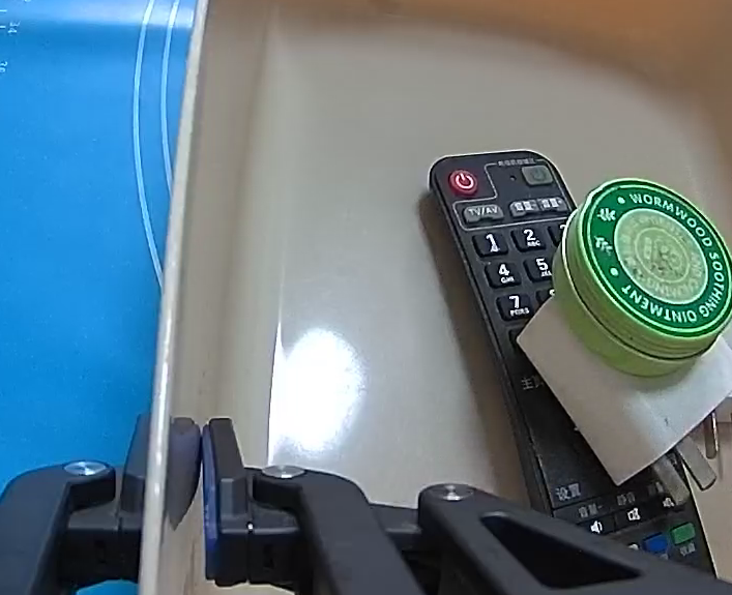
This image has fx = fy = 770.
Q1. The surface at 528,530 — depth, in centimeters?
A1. About 8.4 cm

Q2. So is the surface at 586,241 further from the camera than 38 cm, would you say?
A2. No

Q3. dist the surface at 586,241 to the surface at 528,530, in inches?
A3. About 4.2 in

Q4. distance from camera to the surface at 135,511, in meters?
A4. About 0.088 m

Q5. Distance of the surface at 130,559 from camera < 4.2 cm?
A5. No

